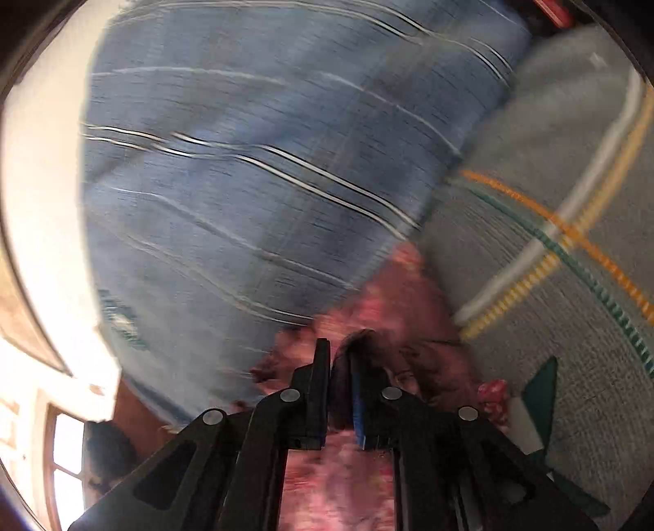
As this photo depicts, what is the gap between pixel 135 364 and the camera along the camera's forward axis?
0.453 m

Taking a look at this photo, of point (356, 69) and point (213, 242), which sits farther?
point (213, 242)

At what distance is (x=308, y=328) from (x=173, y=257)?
17.0 centimetres

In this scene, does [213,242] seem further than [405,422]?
Yes

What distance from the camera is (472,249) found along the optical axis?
5.15 inches

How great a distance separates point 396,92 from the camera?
12.5 centimetres

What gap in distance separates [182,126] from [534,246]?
0.249m

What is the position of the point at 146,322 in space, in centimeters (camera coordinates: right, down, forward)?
(-31.1, 7.5, 33.3)

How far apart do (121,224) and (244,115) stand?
0.688 feet

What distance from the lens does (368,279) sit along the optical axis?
0.749 feet

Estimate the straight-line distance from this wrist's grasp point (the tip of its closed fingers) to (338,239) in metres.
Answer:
0.100

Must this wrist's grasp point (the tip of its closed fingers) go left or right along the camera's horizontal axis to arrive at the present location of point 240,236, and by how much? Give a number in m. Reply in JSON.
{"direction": "left", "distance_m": 0.081}

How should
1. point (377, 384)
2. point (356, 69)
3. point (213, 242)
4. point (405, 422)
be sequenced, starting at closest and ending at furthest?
point (405, 422) < point (377, 384) < point (356, 69) < point (213, 242)

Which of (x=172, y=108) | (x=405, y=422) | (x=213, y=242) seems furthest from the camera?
(x=213, y=242)

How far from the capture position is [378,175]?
164 mm

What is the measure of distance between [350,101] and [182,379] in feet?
1.763

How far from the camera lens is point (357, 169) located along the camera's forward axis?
0.162 m

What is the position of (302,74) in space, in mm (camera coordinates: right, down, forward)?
(-19, -134, 123)

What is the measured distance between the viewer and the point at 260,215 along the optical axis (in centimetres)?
19.2

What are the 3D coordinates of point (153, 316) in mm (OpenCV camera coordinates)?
(-278, 60, 317)

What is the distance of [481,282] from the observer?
0.119 metres

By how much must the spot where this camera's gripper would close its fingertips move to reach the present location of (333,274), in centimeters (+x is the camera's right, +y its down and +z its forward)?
(0.1, -4.0, 9.7)

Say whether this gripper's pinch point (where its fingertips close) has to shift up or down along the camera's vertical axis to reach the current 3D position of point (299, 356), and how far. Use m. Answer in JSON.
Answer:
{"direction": "down", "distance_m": 0.051}

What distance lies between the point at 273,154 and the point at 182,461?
177 millimetres

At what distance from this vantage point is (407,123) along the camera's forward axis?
0.138 meters

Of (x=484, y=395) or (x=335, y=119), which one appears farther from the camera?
(x=335, y=119)

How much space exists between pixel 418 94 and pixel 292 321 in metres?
0.245
